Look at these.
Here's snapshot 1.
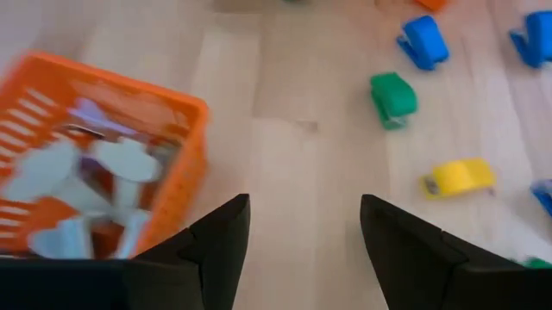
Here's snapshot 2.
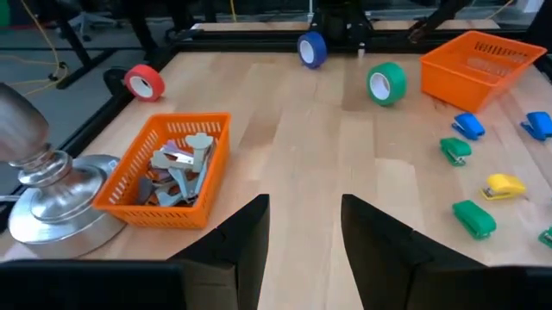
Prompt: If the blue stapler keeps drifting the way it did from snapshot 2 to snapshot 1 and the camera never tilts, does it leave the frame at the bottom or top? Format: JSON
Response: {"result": "top"}

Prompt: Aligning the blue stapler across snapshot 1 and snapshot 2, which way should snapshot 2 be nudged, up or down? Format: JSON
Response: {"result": "up"}

